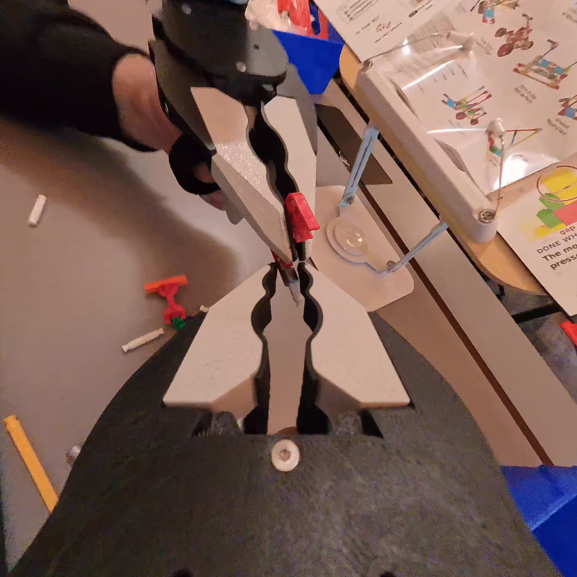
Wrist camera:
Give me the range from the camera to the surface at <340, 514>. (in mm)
42 millimetres, roughly.
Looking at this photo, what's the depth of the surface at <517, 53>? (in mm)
Estimated at 206 millimetres.
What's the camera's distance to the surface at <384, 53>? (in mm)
Estimated at 240 millimetres.
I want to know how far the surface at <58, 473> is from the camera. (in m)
Roughly 0.165 metres from the viewpoint.
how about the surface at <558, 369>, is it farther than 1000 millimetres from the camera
Yes.
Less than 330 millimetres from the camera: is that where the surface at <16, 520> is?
Yes.
